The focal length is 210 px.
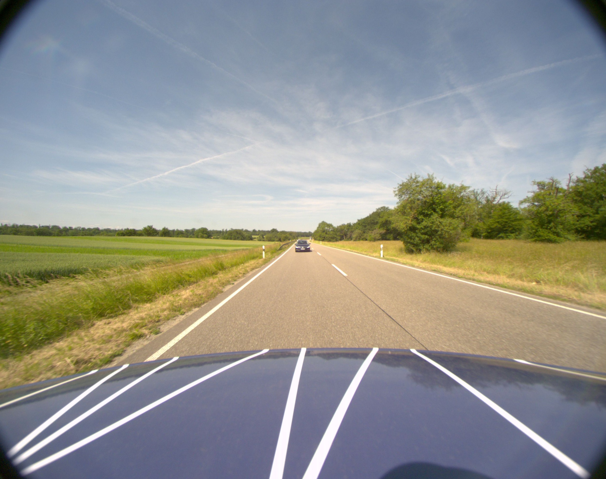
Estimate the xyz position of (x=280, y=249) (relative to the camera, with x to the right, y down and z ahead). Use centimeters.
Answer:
(-327, 102, 2897)

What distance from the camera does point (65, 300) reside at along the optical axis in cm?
530

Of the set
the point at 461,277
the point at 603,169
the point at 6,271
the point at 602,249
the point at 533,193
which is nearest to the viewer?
the point at 461,277

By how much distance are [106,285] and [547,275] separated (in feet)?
48.0

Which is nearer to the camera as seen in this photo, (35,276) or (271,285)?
(271,285)

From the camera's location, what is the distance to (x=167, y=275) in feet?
25.2

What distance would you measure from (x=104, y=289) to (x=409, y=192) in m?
25.0

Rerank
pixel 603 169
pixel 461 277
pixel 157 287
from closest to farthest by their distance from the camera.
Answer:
pixel 157 287 < pixel 461 277 < pixel 603 169

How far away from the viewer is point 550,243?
94.4 feet

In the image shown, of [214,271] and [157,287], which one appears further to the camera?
[214,271]

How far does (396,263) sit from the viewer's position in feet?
45.5

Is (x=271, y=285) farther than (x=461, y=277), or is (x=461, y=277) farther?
(x=461, y=277)

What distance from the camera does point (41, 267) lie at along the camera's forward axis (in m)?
12.5

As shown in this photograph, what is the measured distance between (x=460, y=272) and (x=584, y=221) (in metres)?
48.8

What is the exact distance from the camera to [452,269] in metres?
11.3

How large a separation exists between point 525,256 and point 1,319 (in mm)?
25080

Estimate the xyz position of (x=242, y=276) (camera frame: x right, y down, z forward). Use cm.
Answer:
(-288, 161, 991)

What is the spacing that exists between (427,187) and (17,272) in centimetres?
3027

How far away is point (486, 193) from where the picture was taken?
69.4 meters

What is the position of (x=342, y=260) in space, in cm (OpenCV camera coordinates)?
(299, 141, 1642)

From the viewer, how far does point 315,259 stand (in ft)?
57.8

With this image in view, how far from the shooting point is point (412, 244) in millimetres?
22366

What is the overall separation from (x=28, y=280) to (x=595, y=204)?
6889 centimetres
